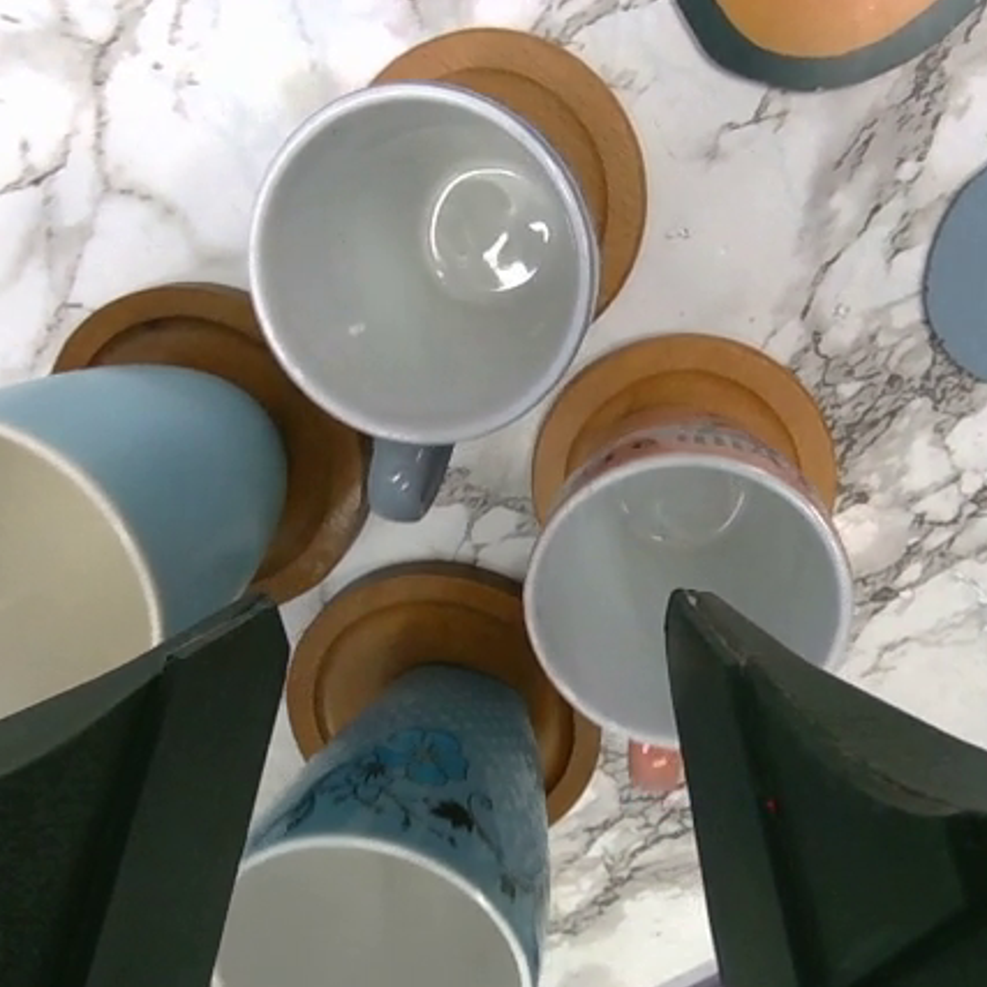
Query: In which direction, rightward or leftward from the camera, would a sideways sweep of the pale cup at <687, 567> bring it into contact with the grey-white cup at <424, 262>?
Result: leftward
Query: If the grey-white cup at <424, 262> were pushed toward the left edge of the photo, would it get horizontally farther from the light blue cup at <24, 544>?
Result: no
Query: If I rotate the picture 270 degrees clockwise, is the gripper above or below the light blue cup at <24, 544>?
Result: above
